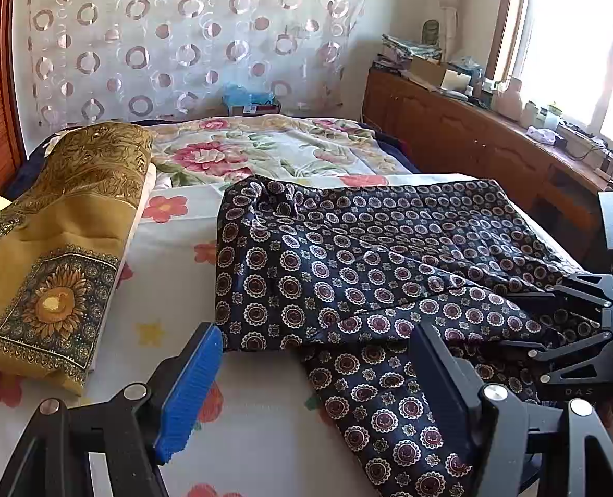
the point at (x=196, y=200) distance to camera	13 inches
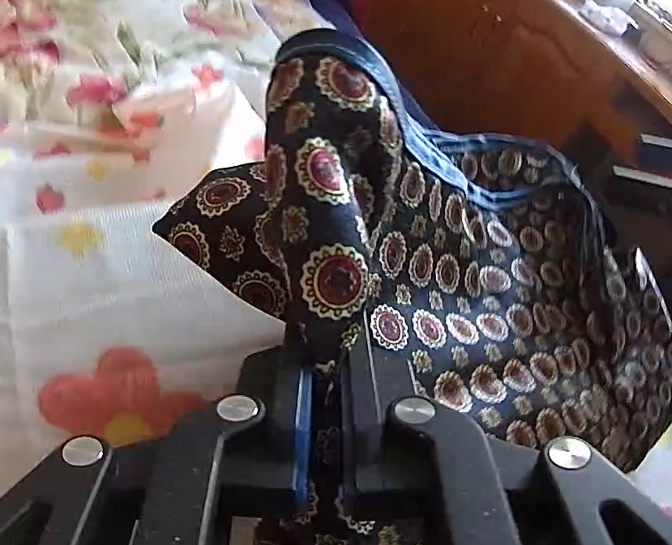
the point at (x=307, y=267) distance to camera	4 inches
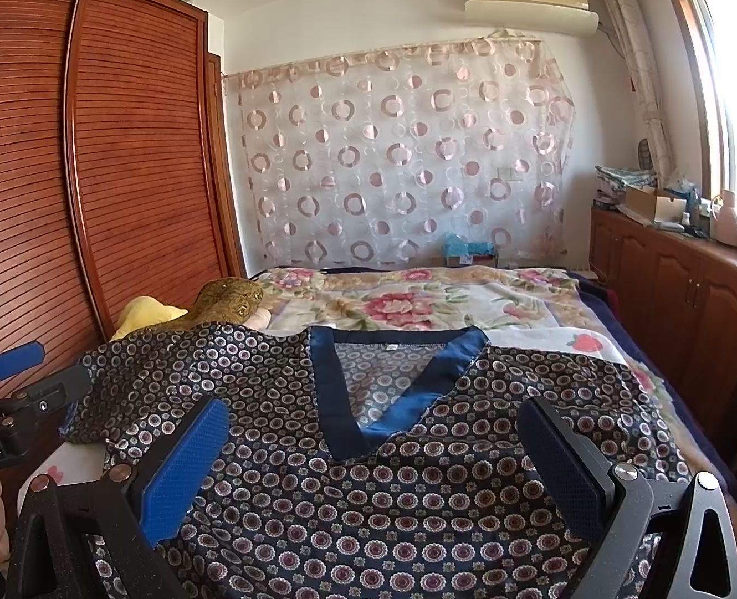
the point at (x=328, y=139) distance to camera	80 inches
